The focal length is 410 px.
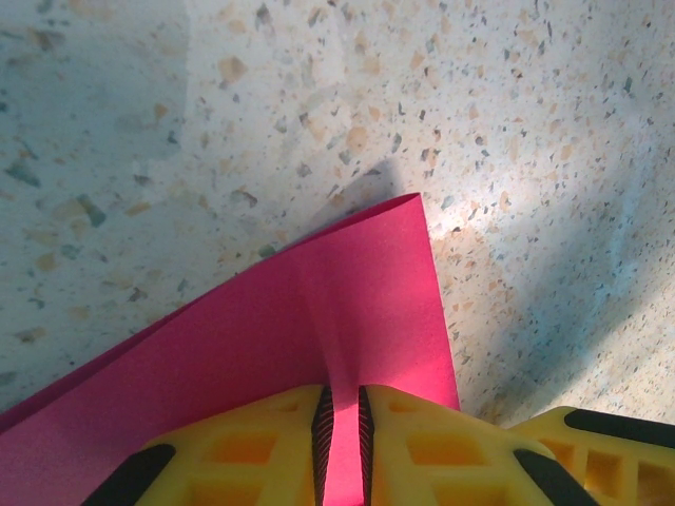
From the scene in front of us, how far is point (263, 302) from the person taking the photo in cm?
7.4

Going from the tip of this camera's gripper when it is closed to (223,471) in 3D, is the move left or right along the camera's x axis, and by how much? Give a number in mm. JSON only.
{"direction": "left", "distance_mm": 17}

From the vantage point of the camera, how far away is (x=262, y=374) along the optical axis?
7.9cm

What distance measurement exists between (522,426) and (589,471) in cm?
1.9

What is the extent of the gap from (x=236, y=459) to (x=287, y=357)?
20 millimetres

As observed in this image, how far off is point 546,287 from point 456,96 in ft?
0.239

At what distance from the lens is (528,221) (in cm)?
10.9

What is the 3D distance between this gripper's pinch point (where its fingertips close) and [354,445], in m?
0.016

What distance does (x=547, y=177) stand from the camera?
0.107m

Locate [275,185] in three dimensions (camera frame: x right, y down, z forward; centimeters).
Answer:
(-1.0, -1.1, 6.9)

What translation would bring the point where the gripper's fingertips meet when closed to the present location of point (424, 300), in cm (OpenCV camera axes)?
(1.9, -2.3, 0.2)

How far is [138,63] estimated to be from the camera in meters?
0.054

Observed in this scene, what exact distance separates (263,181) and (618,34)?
0.324 ft

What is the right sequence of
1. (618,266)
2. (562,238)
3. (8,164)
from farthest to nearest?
(618,266), (562,238), (8,164)

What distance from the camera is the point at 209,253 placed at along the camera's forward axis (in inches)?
2.66

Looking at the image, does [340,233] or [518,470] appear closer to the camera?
[518,470]

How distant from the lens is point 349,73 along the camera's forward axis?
69mm

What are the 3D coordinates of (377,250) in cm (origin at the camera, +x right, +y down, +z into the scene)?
(0.8, 0.0, 8.3)

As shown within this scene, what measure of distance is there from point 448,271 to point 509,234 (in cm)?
2.2

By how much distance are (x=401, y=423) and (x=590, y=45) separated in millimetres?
97

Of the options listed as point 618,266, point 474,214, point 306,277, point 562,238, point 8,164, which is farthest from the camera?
point 618,266

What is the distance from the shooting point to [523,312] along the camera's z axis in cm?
12.3

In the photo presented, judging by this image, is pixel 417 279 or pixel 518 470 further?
pixel 417 279

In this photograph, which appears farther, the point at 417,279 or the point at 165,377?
the point at 417,279

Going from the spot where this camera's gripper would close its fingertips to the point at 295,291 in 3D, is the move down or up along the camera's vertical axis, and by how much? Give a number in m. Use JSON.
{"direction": "up", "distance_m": 0.027}

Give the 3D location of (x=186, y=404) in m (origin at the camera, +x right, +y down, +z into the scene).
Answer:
(-0.027, 0.027, 0.072)

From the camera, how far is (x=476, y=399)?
12.7cm
